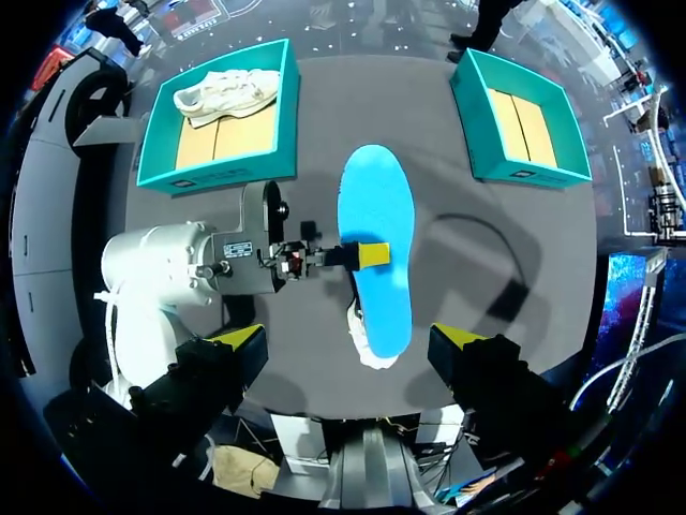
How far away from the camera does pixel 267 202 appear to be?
0.647ft

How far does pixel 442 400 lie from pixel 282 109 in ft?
2.542

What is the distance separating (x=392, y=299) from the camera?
0.822 ft

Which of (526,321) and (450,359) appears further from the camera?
(526,321)

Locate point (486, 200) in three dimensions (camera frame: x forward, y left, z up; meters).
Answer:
(0.461, -0.328, 0.112)

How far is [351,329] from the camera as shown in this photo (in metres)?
0.441

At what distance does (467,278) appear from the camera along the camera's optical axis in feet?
1.534

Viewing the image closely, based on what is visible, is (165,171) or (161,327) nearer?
(161,327)

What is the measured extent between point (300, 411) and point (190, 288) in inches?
19.65

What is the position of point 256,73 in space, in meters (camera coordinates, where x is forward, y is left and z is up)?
(0.386, 0.214, 0.407)

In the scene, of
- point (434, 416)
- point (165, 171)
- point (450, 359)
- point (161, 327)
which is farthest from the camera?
point (434, 416)

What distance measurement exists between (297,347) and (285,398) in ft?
0.568

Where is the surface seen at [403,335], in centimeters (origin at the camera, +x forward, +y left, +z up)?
(26.3, -6.9, -11.0)

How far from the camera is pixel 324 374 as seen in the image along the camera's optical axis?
47.9 cm

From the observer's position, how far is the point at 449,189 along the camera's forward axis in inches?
18.23

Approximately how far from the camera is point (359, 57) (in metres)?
0.456

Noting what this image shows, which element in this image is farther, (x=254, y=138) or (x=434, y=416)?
(x=434, y=416)

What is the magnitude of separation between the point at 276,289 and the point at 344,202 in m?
0.113

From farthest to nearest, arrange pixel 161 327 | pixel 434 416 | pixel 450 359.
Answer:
pixel 434 416, pixel 161 327, pixel 450 359

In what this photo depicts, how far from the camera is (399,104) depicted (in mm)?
459

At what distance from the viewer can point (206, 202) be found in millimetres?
476

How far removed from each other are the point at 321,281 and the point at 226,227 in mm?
255

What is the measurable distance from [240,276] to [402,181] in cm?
20.1
